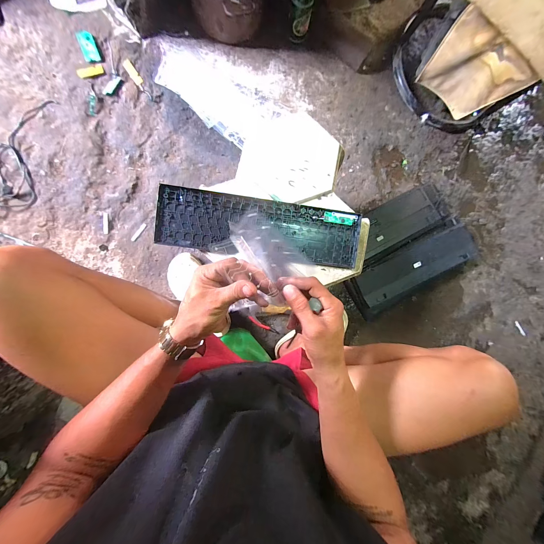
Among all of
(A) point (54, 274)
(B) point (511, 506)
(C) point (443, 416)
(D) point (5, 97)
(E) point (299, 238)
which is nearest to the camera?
(A) point (54, 274)

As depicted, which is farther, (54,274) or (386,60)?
(386,60)

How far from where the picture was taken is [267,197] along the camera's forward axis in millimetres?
506

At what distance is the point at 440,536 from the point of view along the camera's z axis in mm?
792

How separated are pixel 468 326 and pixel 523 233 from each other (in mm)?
410

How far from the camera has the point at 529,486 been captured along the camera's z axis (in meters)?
0.804

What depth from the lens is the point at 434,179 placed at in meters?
0.818

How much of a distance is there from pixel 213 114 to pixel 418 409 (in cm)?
90.3

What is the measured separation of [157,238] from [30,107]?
0.633 metres

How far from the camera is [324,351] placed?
293mm

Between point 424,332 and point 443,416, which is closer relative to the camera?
point 443,416

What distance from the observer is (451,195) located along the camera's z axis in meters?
0.827

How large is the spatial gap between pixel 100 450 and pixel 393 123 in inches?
43.38

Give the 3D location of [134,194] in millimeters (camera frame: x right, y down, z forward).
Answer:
(-417, -235, 697)

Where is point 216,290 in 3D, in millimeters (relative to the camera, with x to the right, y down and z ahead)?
(-69, 23, 285)

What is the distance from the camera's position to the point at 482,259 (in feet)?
2.727

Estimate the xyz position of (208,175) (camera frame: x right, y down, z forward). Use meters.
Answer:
(-0.204, -0.311, 0.738)

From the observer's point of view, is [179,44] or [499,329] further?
[499,329]

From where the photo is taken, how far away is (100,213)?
0.681 m

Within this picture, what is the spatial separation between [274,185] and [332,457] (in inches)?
19.67

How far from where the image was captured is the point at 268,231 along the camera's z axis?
0.501 meters

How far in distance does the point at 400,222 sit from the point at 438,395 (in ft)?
1.850

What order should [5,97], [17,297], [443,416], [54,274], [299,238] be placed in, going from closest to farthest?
[17,297] < [54,274] < [443,416] < [299,238] < [5,97]
